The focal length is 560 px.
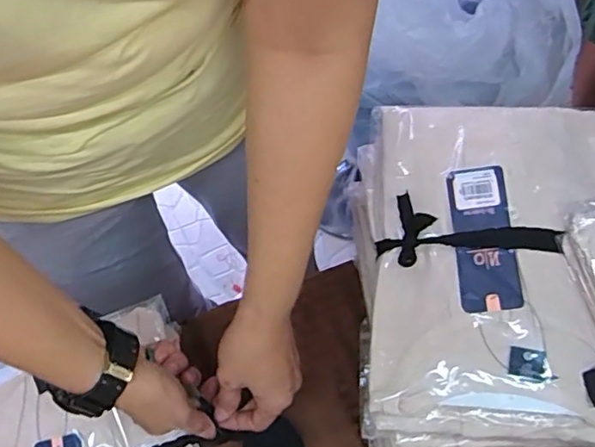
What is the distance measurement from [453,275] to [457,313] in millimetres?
32

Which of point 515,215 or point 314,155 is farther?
point 515,215

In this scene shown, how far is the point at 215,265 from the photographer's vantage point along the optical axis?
1.324m

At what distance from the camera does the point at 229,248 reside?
51.85 inches

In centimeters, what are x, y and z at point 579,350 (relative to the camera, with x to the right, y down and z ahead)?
(21.2, 9.5, 41.5)

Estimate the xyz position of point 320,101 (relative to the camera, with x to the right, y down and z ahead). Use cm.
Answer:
(1.5, -7.9, 35.9)

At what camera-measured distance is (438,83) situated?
708mm

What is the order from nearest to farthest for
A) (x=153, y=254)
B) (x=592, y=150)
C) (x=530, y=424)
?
(x=530, y=424), (x=592, y=150), (x=153, y=254)

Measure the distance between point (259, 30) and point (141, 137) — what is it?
0.415ft

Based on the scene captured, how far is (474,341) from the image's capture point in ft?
1.387

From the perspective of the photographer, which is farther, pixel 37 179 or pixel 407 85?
pixel 407 85

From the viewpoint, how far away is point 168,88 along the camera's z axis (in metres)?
0.382

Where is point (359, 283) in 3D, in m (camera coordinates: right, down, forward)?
(0.066, 0.063, 0.591)

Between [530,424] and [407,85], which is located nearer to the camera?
[530,424]

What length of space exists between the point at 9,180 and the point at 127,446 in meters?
0.262

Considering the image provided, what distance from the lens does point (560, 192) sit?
17.85 inches

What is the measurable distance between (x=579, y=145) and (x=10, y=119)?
440mm

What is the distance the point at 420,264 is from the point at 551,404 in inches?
5.52

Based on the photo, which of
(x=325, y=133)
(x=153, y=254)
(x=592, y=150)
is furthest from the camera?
(x=153, y=254)

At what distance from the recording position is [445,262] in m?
0.455

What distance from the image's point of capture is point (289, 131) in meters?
0.369

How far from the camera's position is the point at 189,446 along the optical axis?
534mm

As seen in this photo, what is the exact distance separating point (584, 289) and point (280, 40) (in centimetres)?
29.8
